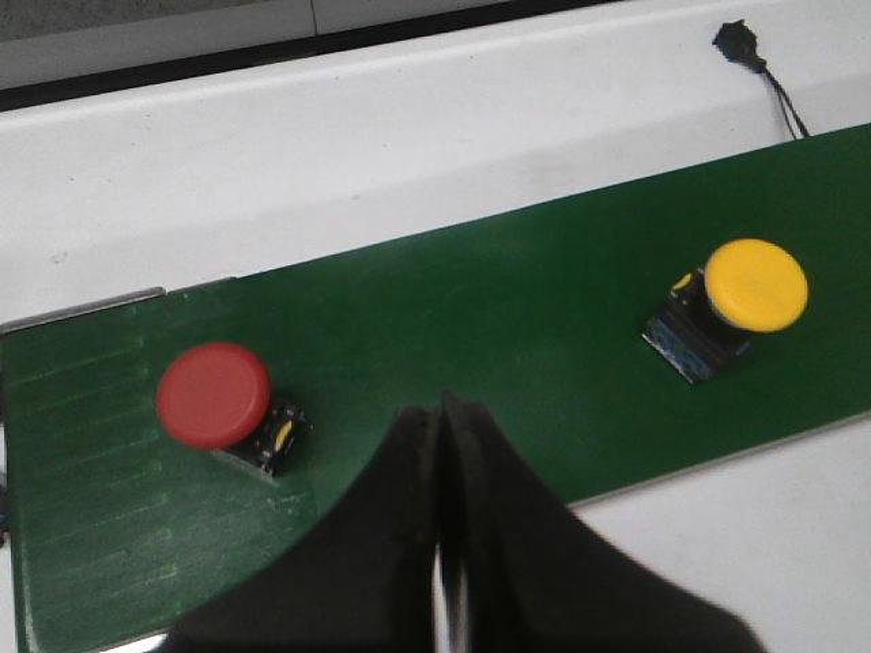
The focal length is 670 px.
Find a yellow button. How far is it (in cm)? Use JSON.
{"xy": [754, 282], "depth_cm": 25.4}
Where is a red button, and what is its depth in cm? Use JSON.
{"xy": [212, 391], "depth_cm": 23.8}
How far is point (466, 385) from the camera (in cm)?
31.2
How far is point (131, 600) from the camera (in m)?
0.27
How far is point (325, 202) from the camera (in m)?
0.42
